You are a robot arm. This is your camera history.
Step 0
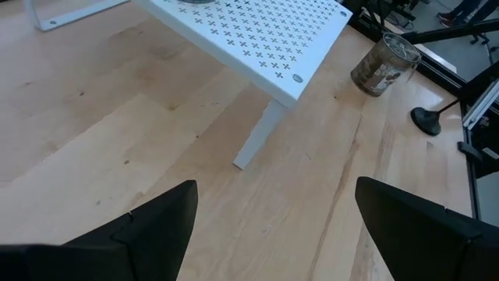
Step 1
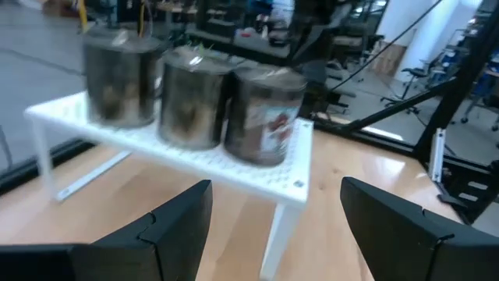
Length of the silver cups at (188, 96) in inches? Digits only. 4.2
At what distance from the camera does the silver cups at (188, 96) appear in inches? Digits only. 9.5
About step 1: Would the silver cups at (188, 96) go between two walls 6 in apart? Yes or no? Yes.
